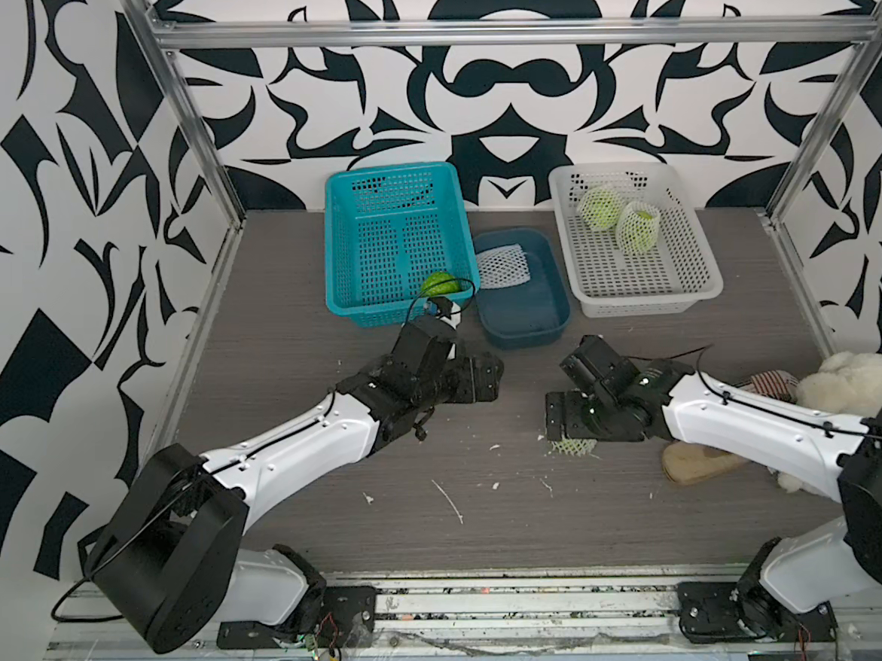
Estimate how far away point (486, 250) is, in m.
1.102
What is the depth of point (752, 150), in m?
1.161
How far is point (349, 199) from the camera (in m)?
1.179
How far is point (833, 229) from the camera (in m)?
1.095
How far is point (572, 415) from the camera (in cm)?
78.6
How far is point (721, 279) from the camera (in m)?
0.990
